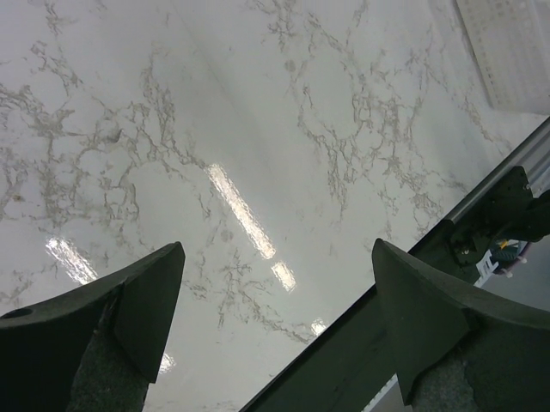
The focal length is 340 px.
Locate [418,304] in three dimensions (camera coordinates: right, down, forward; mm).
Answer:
(41, 29, 99)

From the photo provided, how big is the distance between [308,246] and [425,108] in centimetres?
25.1

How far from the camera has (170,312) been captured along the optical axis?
0.132 m

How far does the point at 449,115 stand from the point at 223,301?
39.5 centimetres

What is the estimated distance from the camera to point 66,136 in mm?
280

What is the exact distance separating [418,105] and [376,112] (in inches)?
2.84

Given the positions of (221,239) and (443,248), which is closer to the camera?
(221,239)

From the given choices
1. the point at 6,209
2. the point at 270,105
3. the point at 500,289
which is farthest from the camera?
the point at 500,289

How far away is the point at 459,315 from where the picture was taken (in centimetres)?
7.6

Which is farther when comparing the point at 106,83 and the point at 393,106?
the point at 393,106

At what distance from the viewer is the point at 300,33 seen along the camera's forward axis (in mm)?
366

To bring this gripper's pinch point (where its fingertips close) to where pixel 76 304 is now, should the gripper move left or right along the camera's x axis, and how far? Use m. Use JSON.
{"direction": "left", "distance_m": 0.047}

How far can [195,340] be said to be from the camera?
1.105ft

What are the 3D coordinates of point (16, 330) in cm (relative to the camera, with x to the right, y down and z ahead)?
(-4.4, 2.1, 5.6)

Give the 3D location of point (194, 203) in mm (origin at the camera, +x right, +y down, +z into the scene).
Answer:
(-83, -3, 329)

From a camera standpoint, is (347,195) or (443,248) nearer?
(347,195)

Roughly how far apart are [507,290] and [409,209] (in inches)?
10.49

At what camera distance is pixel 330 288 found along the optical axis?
15.85 inches

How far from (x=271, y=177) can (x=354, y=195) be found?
0.111m

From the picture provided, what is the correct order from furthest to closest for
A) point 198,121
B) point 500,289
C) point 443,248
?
1. point 500,289
2. point 443,248
3. point 198,121

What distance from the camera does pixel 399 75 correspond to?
1.407 feet

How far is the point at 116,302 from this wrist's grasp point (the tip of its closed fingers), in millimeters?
74

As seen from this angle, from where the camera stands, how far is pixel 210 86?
0.328m

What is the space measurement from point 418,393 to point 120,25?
34.1 centimetres

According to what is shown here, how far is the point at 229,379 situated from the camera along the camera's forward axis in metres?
0.355

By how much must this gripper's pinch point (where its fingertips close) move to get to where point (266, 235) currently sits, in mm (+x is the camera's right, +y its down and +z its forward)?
(-12, 12, 214)

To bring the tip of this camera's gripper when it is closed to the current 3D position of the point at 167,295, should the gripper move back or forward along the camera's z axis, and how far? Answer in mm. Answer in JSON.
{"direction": "back", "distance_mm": 23}
